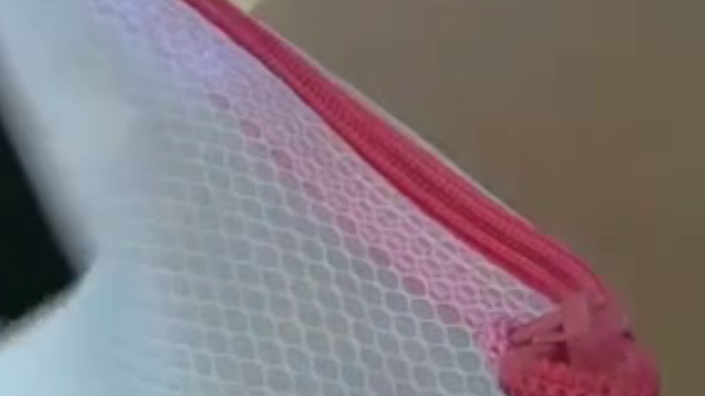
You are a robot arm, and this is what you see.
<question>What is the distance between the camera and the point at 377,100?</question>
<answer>0.285 metres</answer>
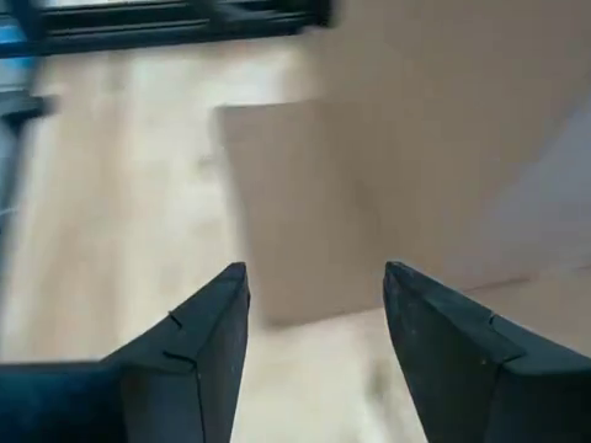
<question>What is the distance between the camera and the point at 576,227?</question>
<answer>0.287 metres</answer>
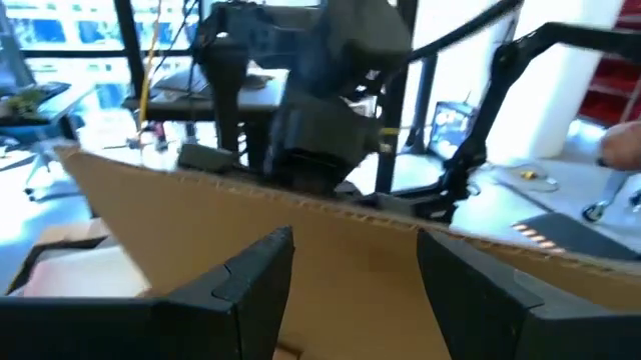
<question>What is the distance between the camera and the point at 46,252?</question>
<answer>0.611 metres</answer>
